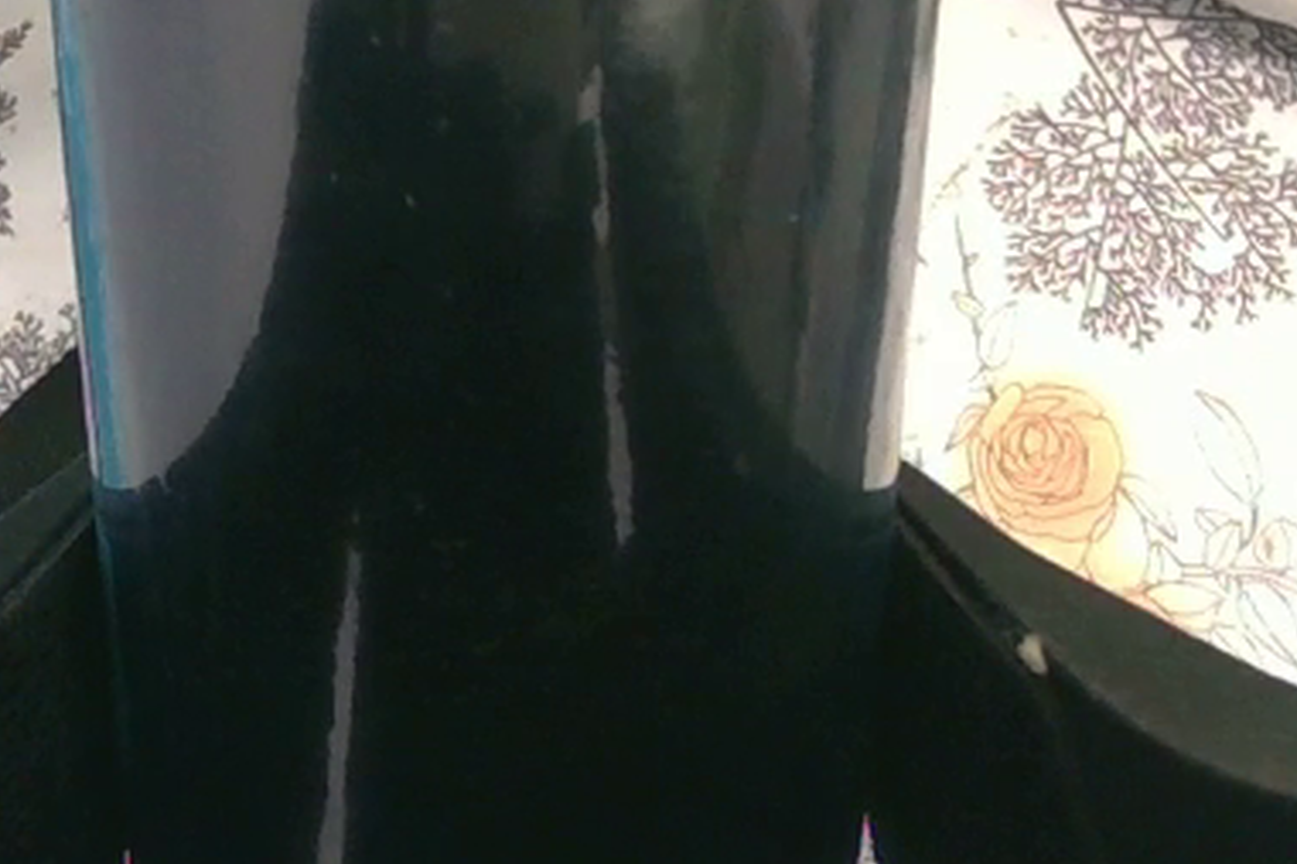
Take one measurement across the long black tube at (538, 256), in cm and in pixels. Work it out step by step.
Actual span ≈ 5.6 cm
Edges: (83, 256), (902, 256)
Apparent span = 902 − 83 = 819 px
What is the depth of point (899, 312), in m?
0.10
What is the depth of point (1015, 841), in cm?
8.8
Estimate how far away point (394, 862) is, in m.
0.10
